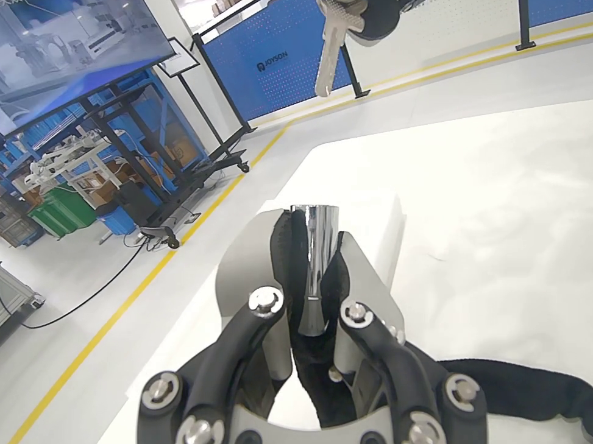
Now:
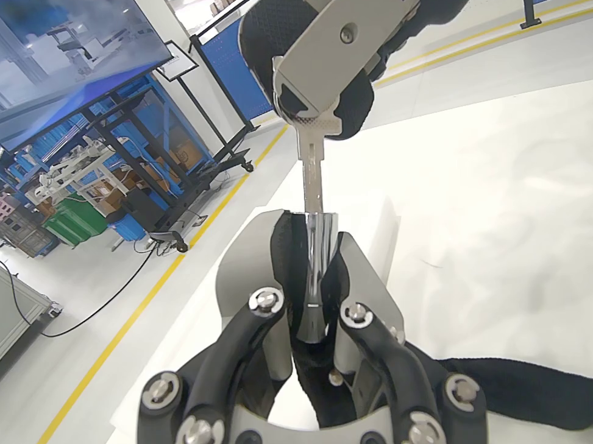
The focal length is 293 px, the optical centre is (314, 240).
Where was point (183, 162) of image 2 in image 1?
[178, 158]
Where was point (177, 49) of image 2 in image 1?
[179, 45]
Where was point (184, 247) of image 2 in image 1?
[175, 243]
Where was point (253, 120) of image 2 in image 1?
[251, 122]
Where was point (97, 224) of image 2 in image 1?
[85, 216]
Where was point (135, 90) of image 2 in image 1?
[135, 83]
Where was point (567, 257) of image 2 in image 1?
[559, 255]
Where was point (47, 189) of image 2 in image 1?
[38, 177]
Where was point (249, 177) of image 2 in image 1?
[244, 177]
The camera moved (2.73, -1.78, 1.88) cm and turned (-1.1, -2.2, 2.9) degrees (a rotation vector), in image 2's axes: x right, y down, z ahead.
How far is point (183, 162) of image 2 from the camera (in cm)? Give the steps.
Same point in image 1: (178, 158)
Lens distortion: small
Without the rotation = (178, 158) rotated by (1.1, 2.2, -2.9) degrees = (187, 160)
Shift in x = 187 - 183 = 4 px, too small to triangulate
Depth ≈ 287.1 cm
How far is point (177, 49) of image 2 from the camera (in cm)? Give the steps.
Same point in image 1: (179, 45)
Lens distortion: too large to triangulate
Depth ≈ 242.8 cm
